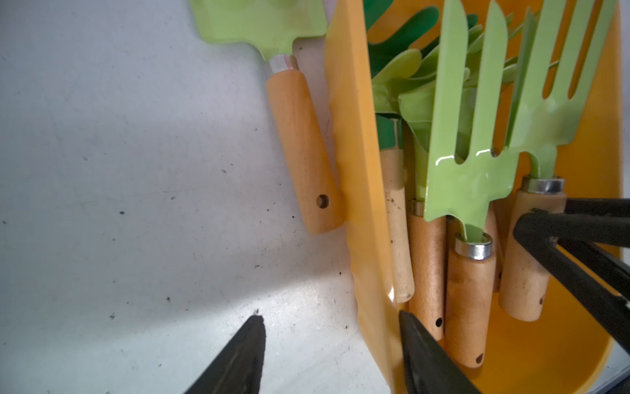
Ranking the spot at [294, 328] and the spot at [176, 203] by distance from the camera, which comes out farther? the spot at [294, 328]
From the camera, how far is the spot at [567, 109], in inches? 4.6 in
Give the depth of the spot at [473, 363] relative to the camera. I need it in inches. 5.4 in
Where along the depth axis is the spot at [281, 159], counting from the camera, in inches? 5.0 in
How far does the camera sit from the spot at [275, 191], in inches? 5.0 in
